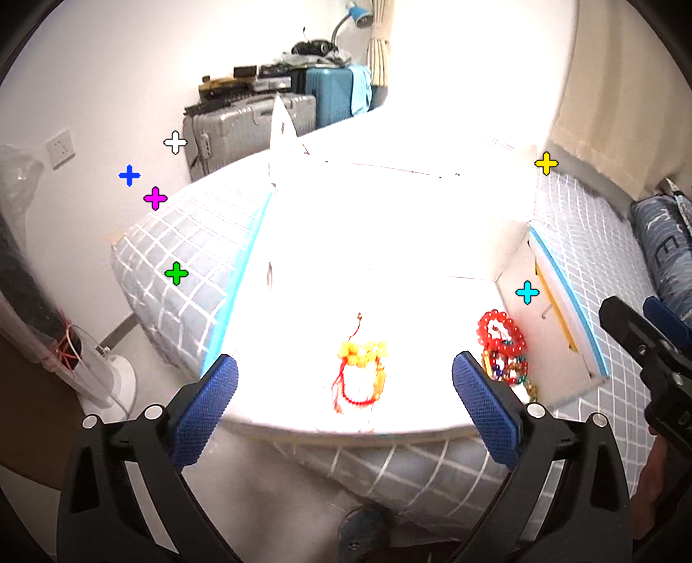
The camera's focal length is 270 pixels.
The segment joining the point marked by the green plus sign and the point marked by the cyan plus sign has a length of forty-nine centimetres.
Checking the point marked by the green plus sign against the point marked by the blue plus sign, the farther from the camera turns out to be the point marked by the blue plus sign.
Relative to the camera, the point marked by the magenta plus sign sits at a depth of seventy-three centimetres.
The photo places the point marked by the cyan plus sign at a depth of twenty-nine centimetres.
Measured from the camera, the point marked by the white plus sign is sixty-eight centimetres away.
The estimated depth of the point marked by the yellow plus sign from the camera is ninety centimetres.
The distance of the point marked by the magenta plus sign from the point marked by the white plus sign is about twenty-one centimetres.
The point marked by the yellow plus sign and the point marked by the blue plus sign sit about one hundred seventy centimetres from each other.
